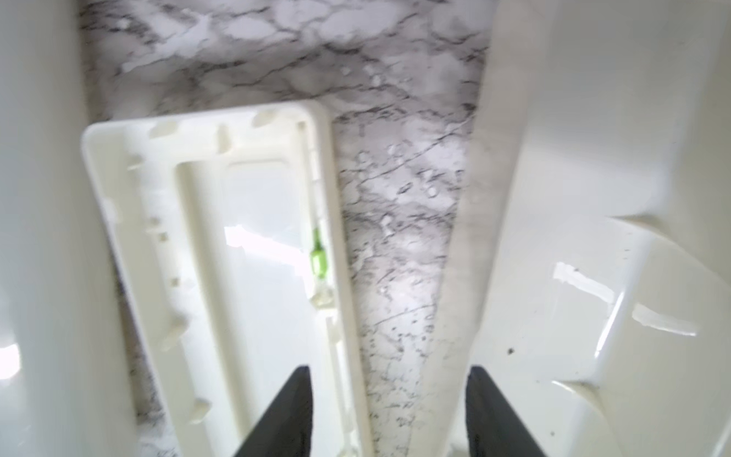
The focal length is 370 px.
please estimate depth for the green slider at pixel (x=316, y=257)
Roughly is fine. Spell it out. eighteen centimetres
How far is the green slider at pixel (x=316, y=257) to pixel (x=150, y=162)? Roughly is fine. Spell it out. nine centimetres
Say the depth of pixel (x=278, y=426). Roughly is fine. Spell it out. eight centimetres
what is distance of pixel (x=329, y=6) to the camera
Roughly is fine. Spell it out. fourteen centimetres
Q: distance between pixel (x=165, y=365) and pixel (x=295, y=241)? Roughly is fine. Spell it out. ten centimetres
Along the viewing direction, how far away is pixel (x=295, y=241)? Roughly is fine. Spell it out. eighteen centimetres
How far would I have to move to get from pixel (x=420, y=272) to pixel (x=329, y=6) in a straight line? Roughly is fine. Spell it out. twelve centimetres
